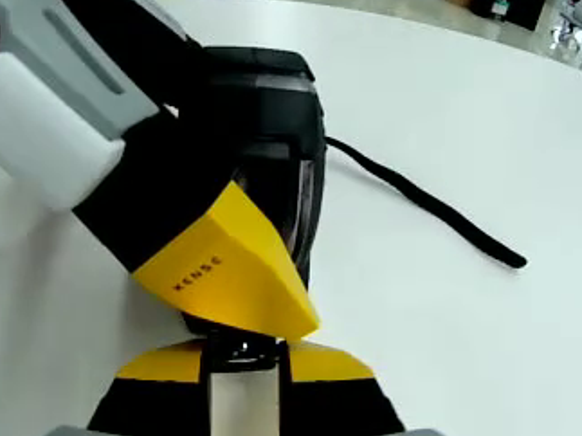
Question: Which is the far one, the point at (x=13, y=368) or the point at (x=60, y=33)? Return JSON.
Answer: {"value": "point at (x=13, y=368)"}

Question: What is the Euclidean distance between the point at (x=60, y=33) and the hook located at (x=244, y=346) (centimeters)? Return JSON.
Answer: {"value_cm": 11.1}

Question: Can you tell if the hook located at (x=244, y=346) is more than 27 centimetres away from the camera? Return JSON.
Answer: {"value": false}

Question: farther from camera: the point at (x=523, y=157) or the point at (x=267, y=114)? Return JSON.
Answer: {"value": "point at (x=523, y=157)"}

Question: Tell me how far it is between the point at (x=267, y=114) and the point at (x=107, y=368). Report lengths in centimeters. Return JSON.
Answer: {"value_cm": 10.7}

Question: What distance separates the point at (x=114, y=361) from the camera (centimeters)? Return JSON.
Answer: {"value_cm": 12.5}

